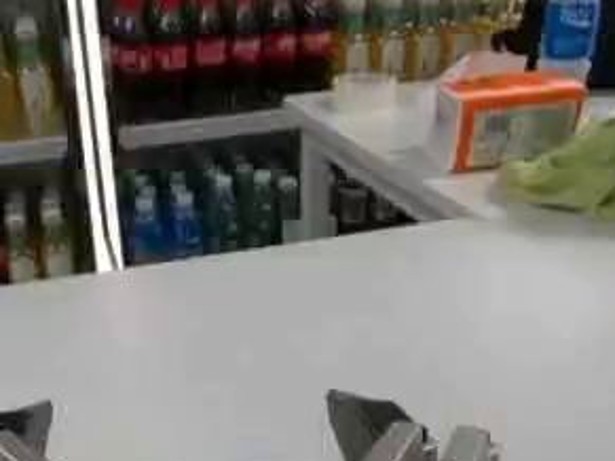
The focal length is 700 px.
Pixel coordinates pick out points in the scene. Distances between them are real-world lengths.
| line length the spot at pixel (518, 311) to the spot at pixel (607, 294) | 5.8 cm |
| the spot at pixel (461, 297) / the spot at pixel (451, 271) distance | 2.9 cm |
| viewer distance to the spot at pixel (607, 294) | 44.0 cm |
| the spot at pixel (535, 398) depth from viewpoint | 35.8 cm |
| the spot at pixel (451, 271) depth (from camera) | 45.7 cm |
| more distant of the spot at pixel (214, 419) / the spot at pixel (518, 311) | the spot at pixel (518, 311) |
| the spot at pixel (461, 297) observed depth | 43.1 cm |
